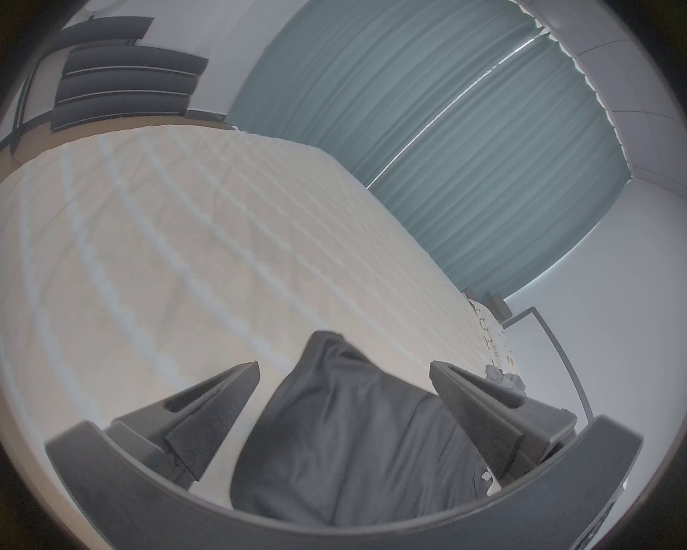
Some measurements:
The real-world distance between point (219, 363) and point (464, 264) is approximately 184.1 centimetres.
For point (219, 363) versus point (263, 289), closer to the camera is point (219, 363).
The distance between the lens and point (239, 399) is 7.5 centimetres.
